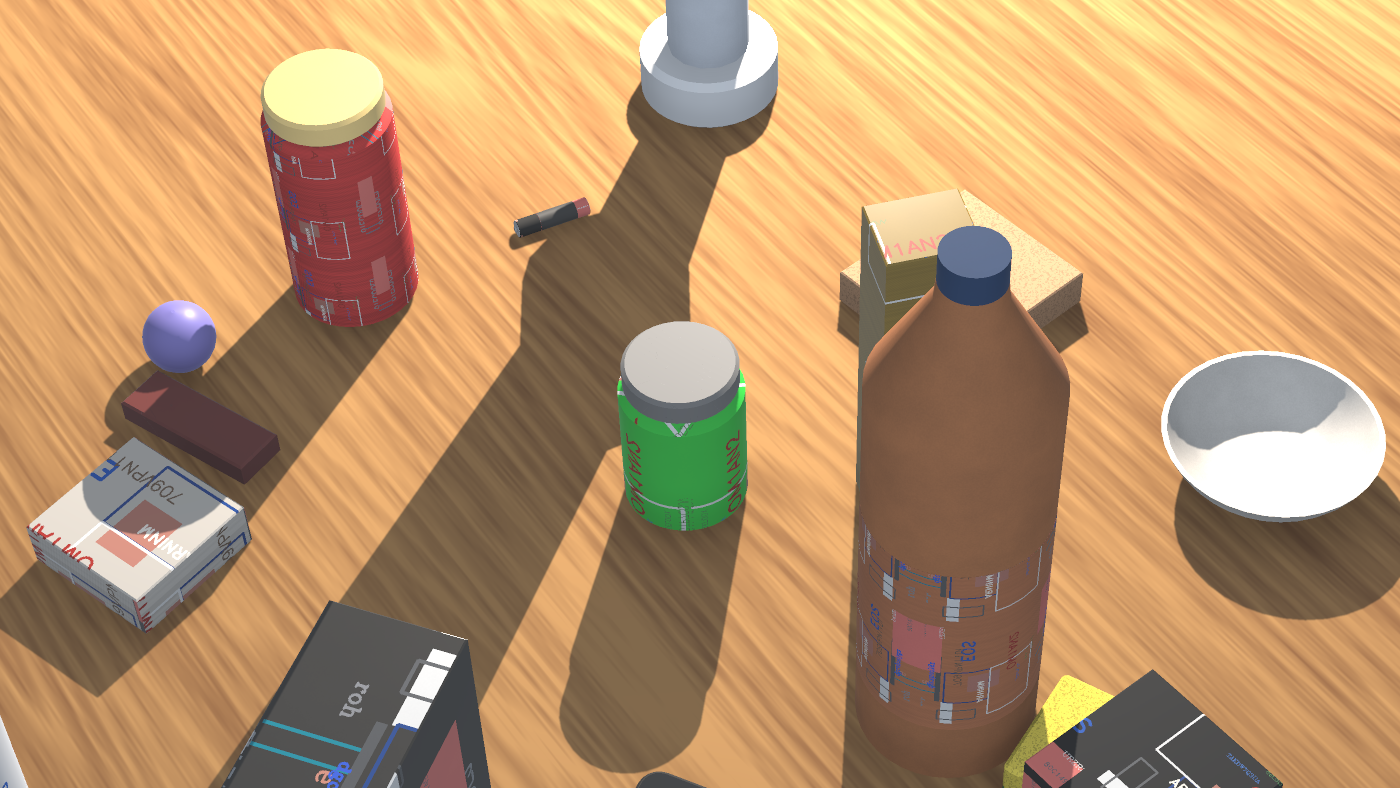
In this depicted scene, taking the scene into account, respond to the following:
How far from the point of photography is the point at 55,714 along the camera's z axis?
131.1 centimetres

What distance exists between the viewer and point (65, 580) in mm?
1367

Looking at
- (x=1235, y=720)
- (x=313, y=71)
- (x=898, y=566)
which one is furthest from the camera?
(x=313, y=71)

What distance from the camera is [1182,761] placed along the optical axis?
104.5 centimetres

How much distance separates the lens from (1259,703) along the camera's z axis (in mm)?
1294

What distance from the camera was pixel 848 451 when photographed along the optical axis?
1.410 meters

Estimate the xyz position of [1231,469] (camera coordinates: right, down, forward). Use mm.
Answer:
(278, 39, 1388)

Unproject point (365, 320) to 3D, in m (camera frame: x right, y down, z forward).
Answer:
(-0.185, -0.041, 1.472)

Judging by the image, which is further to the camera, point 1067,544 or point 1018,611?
point 1067,544

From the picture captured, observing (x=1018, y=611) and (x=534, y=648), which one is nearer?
(x=1018, y=611)

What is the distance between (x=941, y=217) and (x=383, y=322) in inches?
15.01

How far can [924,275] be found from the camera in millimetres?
1230

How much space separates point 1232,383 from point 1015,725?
25.9 centimetres

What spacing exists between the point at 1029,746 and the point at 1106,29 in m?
0.554

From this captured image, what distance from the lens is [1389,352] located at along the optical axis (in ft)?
4.744

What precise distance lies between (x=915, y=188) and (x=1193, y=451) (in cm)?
25.2

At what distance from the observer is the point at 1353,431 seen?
1.386 metres
